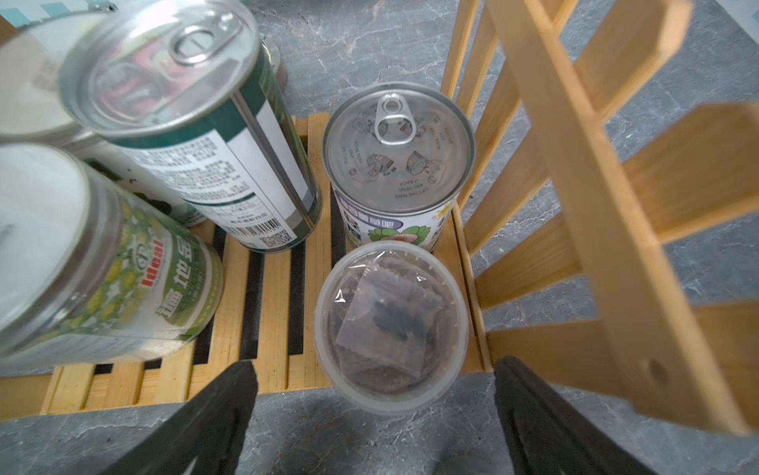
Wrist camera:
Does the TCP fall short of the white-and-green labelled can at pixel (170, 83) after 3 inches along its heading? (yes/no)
no

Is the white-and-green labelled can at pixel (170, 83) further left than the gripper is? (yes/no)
yes

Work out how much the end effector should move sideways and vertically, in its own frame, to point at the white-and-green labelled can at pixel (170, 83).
left by 3.3 inches and up by 3.5 inches

